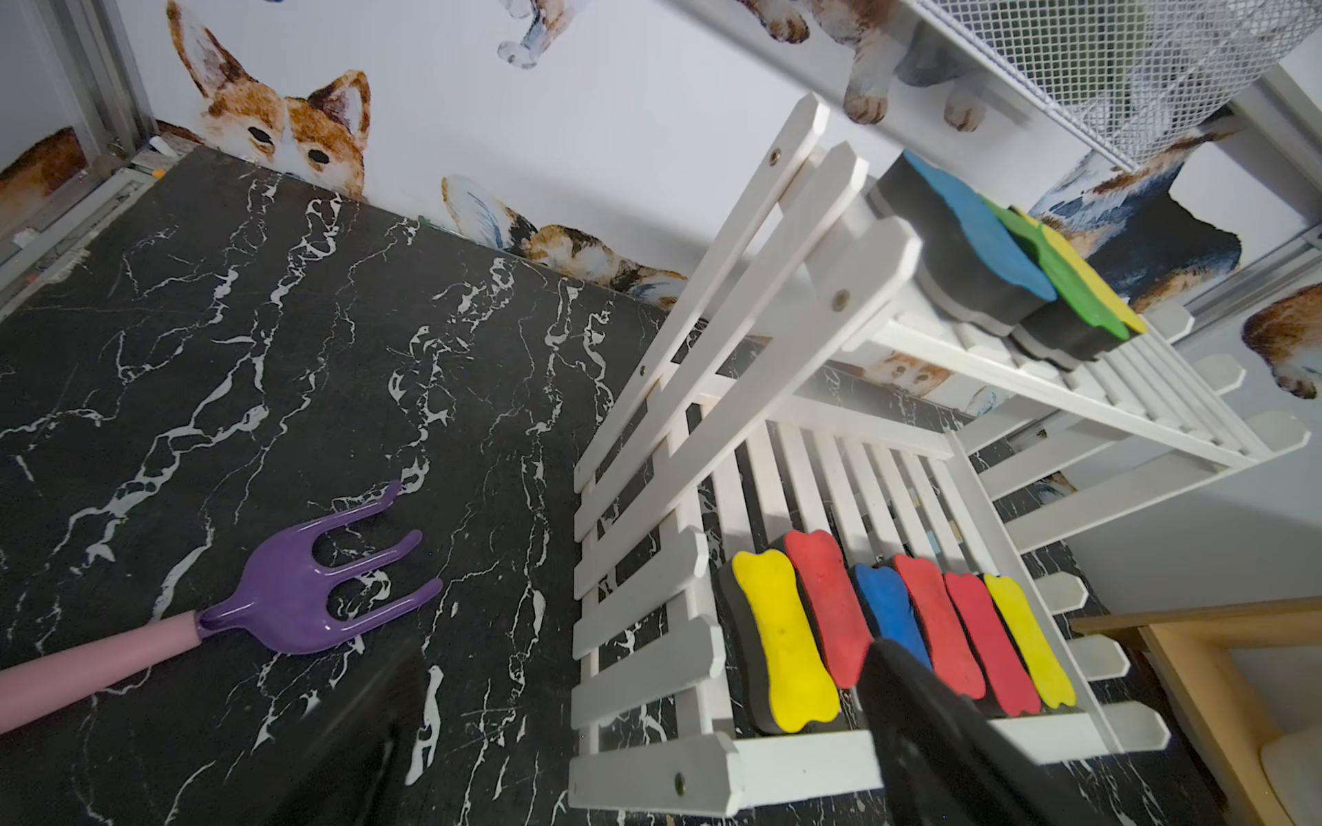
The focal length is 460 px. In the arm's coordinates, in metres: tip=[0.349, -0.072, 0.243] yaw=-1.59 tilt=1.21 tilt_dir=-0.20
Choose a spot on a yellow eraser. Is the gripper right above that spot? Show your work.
Yellow eraser: pixel (1007, 595)
Spot straight below the gripper: (468, 761)
Gap right in the image ≈ 0.299 m
Gap up in the image ≈ 0.079 m
Image right, in the arm's axes = (cos(yaw), sin(yaw)) = (cos(-1.59), sin(-1.59)) = (-0.019, -1.000)
Image up, in the arm's axes = (-sin(yaw), cos(yaw)) = (1.000, -0.019)
Move = gap right × image right + gap up × image up = 0.299 × (-0.019, -1.000) + 0.079 × (1.000, -0.019) = (0.073, -0.301) m
New position = tip + move = (0.349, -0.072) + (0.073, -0.301) = (0.422, -0.373) m
Length of the move = √(0.073² + (-0.301)²) = 0.310 m
Lined up (within 0.02 m)? 0.310 ≥ 0.02, so no
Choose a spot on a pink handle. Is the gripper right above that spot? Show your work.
Pink handle: pixel (149, 649)
Spot straight below the gripper: (468, 761)
Gap right in the image ≈ -0.159 m
Gap up in the image ≈ 0.035 m
Image right, in the arm's axes = (cos(yaw), sin(yaw)) = (cos(-1.59), sin(-1.59)) = (-0.019, -1.000)
Image up, in the arm's axes = (-sin(yaw), cos(yaw)) = (1.000, -0.019)
Move = gap right × image right + gap up × image up = -0.159 × (-0.019, -1.000) + 0.035 × (1.000, -0.019) = (0.038, 0.158) m
New position = tip + move = (0.349, -0.072) + (0.038, 0.158) = (0.387, 0.086) m
Length of the move = √(0.038² + 0.158²) = 0.163 m
Lined up (within 0.02 m)? 0.163 ≥ 0.02, so no
